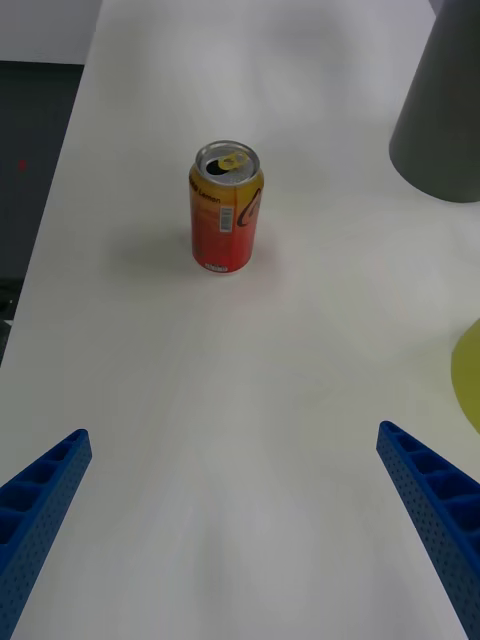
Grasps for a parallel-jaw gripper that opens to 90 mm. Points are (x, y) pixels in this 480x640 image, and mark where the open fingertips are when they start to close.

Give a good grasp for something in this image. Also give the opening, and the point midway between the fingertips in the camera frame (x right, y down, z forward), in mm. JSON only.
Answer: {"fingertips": [[177, 186], [272, 198]], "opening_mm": 86, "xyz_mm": [-9, -116, 350]}

